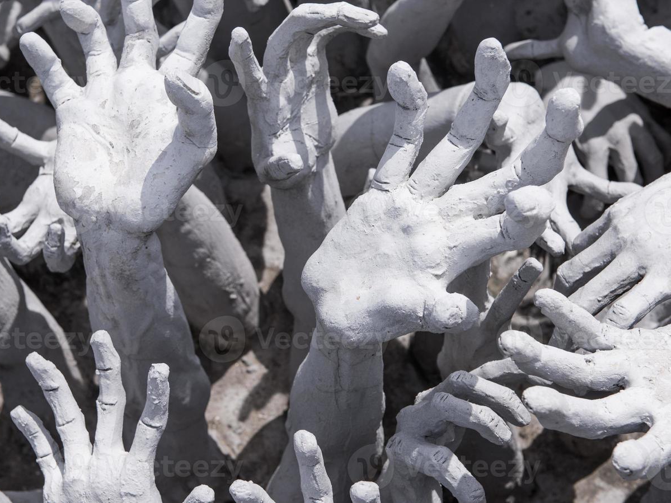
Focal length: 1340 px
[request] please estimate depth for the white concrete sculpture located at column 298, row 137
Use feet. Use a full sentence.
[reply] The distance from the camera to the white concrete sculpture located at column 298, row 137 is 4.4 ft.
